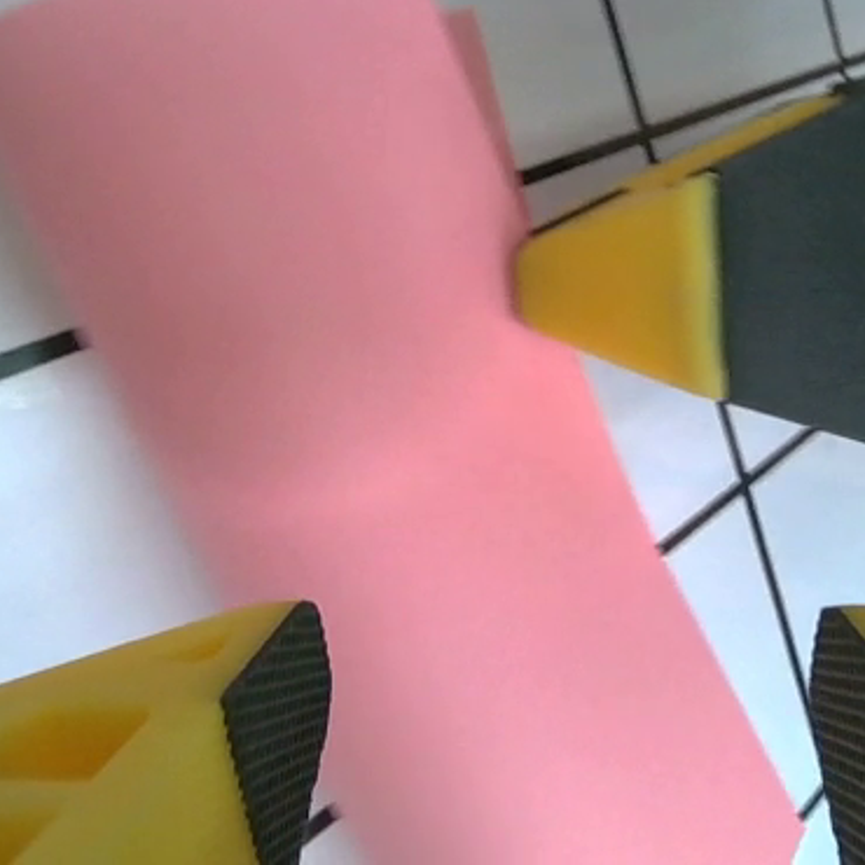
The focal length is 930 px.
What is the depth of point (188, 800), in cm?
6.3
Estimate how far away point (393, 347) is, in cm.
16.4
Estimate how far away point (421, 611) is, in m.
0.17
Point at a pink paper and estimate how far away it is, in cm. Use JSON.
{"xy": [246, 153], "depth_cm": 14.9}
